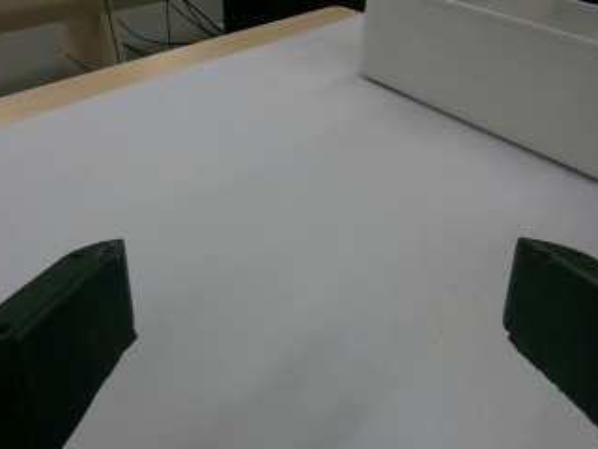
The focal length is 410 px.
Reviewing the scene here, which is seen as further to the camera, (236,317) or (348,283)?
(348,283)

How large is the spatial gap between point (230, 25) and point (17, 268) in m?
1.561

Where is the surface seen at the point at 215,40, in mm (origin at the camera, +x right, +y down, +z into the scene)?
(-109, -240, 525)

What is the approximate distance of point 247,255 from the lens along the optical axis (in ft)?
0.823

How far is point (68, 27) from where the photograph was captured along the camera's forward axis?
5.690 ft

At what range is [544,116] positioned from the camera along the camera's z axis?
0.324 meters

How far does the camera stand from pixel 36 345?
0.198 feet

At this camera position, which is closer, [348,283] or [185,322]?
[185,322]

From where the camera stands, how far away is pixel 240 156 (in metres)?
0.325

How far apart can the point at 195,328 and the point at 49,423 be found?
15.1cm

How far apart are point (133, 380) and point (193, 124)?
9.11 inches

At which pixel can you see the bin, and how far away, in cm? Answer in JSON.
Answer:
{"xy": [524, 92], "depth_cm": 32.6}

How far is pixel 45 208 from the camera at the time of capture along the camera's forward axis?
0.265 metres

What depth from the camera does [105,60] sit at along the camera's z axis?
1.637m

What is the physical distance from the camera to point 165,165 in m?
0.309

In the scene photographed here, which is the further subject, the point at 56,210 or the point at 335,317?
the point at 56,210

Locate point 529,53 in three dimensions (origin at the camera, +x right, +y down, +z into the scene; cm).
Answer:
(17.4, -12.9, 31.0)

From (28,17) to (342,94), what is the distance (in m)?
1.478
